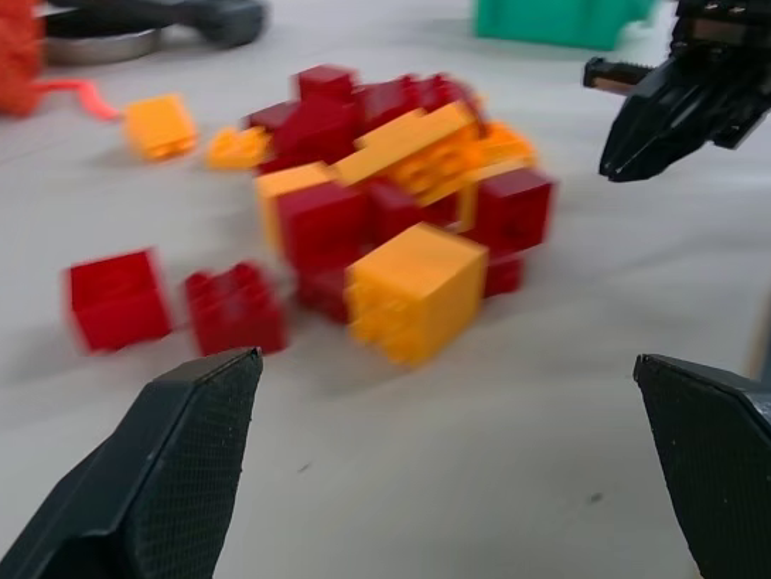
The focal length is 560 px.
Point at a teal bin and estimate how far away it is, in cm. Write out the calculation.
Pixel: (587, 21)
Edges: (476, 22), (628, 22)
Span in pixels = 628 - 476 = 152 px
Actual span ~ 15.1 cm
Distance from the camera = focal length * actual span / span in pixels = 560 * 15.1 / 152 = 55.6 cm
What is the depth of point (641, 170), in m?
0.230
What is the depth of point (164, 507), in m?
0.063
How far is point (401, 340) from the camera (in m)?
0.197
